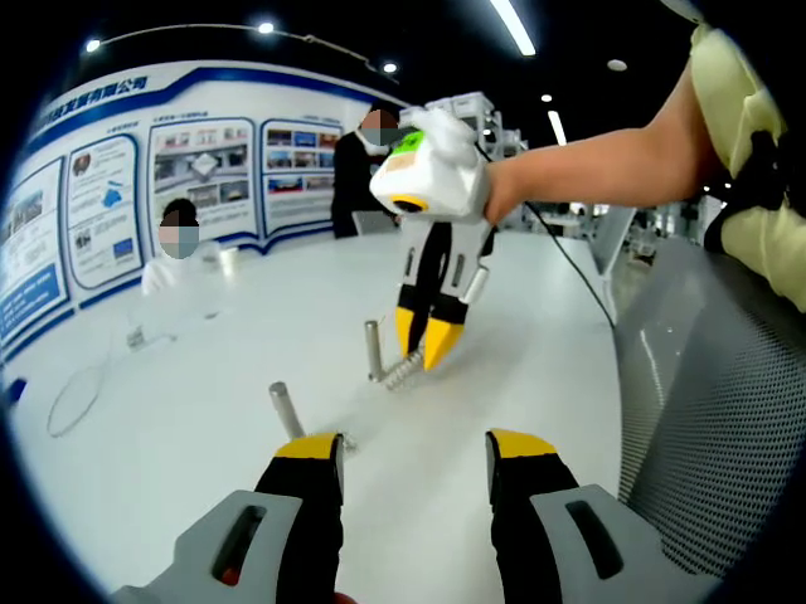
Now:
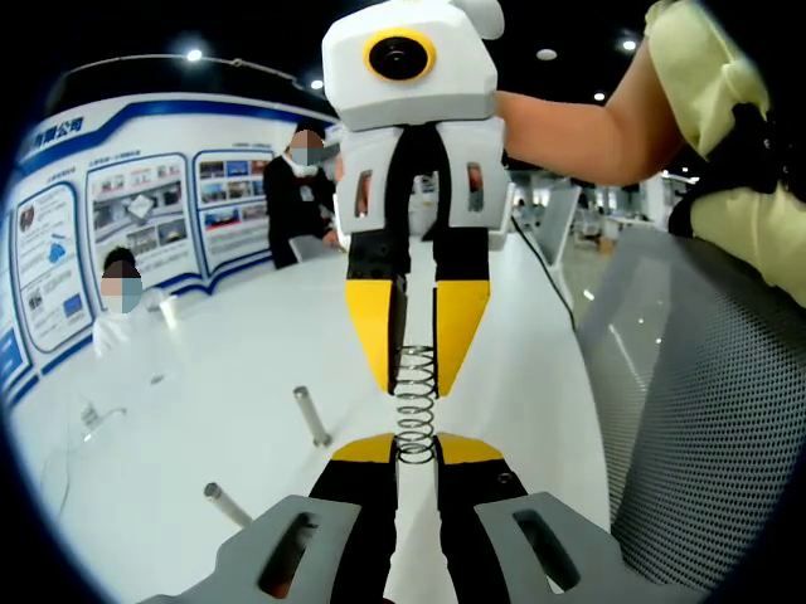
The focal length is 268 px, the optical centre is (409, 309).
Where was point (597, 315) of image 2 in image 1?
[630, 320]
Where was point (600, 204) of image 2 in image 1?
[658, 226]
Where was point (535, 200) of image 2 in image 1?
[595, 212]
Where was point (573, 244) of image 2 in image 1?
[626, 261]
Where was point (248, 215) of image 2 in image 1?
[312, 185]
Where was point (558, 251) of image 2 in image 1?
[609, 263]
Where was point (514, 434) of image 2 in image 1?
[542, 399]
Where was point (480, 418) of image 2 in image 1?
[515, 381]
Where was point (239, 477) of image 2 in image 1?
[291, 399]
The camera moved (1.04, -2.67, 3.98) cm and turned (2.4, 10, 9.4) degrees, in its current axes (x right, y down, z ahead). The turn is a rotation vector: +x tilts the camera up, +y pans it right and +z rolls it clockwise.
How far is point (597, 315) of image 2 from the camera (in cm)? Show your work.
Same point in image 1: (630, 320)
Lens distortion: too large to triangulate
Estimated depth ≈ 28.6 cm
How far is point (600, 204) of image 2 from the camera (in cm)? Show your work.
Same point in image 1: (658, 226)
Lens distortion: too large to triangulate
Estimated depth ≈ 399.0 cm
